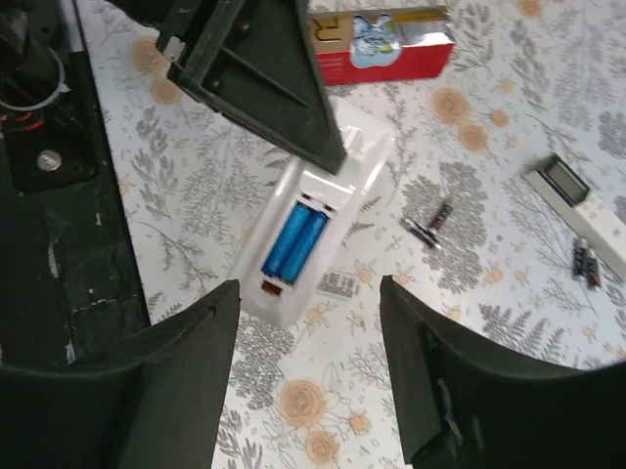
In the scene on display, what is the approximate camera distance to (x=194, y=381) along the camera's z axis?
3.57 inches

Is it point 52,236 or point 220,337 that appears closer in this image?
point 220,337

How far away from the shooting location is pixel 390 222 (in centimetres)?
37.1

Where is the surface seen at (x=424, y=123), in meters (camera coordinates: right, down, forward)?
(0.113, -0.117, 0.390)

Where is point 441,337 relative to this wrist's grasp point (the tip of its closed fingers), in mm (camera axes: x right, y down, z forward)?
(31, 4, -61)

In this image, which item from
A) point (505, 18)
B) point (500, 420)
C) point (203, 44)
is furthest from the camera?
point (505, 18)

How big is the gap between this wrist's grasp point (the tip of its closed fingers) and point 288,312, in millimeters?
73

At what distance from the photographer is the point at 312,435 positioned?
0.337 meters

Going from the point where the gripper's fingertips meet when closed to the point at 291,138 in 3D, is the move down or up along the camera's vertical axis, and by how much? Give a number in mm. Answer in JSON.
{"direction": "up", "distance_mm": 70}

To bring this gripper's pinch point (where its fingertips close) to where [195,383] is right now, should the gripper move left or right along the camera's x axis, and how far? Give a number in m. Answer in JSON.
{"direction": "left", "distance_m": 0.027}

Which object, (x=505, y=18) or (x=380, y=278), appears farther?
(x=505, y=18)

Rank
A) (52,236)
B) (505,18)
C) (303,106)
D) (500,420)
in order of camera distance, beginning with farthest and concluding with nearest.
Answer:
(505,18), (52,236), (303,106), (500,420)

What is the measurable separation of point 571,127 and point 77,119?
498mm

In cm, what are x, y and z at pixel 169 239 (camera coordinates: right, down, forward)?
(-13.0, 0.1, 34.7)

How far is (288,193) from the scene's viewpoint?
20.7cm

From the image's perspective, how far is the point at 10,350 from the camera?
319mm

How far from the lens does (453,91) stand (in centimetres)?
39.9

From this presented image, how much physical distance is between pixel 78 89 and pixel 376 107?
28.5cm

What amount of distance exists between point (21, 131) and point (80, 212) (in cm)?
9.1

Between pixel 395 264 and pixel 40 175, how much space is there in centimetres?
33.3

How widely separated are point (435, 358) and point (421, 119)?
35.2 centimetres

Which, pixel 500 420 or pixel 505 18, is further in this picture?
pixel 505 18

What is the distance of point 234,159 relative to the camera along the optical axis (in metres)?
0.364

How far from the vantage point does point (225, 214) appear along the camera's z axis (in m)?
0.355

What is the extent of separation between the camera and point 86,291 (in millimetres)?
335

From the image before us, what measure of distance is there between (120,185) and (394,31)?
11.31 inches

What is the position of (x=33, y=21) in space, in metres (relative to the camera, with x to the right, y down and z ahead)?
(-0.262, -0.204, 0.357)
